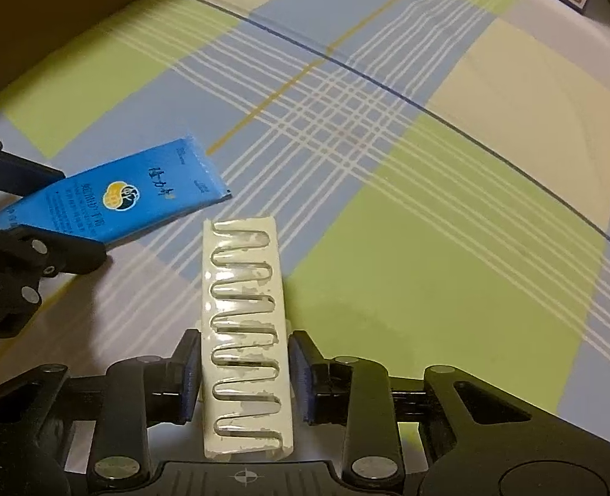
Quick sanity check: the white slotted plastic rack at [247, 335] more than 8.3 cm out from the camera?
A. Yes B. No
A
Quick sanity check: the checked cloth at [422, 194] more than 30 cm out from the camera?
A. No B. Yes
A
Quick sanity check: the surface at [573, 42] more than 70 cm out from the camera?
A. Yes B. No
B
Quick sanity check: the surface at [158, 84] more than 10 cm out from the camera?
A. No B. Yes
B
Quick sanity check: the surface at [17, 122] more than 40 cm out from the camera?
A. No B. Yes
A
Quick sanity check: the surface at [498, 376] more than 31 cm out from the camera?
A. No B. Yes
A
